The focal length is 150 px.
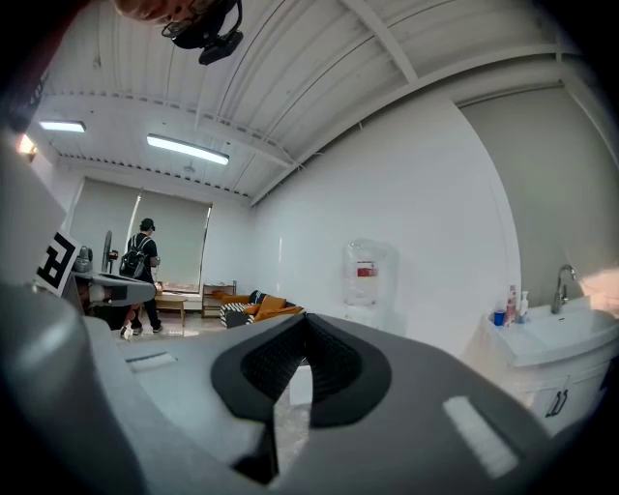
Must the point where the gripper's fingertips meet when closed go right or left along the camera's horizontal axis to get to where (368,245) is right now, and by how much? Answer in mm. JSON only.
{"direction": "right", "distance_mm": 440}

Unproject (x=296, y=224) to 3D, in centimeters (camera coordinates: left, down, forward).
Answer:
(16.5, -27.8, 216.0)

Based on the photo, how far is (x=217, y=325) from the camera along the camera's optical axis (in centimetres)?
218.8

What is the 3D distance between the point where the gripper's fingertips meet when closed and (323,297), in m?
1.558

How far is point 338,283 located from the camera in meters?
1.431

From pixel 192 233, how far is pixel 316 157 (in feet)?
10.173

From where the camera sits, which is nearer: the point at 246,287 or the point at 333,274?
the point at 333,274

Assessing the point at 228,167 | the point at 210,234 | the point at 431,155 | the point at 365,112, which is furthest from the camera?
the point at 210,234

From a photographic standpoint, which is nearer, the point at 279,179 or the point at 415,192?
the point at 415,192

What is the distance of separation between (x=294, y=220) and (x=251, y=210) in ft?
6.755

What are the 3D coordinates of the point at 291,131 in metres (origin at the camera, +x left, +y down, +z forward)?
(0.220, -1.561, 1.738)

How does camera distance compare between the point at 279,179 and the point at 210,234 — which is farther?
the point at 210,234

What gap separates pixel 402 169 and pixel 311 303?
1678 mm

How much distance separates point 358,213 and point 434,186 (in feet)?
2.343

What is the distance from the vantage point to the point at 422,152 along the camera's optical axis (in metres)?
0.938

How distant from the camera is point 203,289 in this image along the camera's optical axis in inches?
105.03

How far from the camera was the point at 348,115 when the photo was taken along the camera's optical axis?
1.399 metres

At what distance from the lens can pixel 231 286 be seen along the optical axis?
3031 millimetres

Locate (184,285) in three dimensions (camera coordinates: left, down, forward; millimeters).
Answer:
(2700, 929, 2594)

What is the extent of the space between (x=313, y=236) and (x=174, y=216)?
327.1cm

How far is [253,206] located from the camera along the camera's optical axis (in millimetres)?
3779

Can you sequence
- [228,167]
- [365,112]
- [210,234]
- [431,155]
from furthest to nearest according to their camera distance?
[210,234] > [228,167] > [365,112] > [431,155]

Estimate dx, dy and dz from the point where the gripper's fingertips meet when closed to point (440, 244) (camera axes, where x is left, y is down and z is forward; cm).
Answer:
(-93.2, -4.8, 70.8)

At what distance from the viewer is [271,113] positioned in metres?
1.455

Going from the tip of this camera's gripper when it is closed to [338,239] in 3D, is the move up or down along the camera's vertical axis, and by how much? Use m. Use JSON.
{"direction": "up", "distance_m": 0.097}

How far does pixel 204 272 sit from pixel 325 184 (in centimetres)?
303.6

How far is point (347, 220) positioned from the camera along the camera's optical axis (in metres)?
1.474
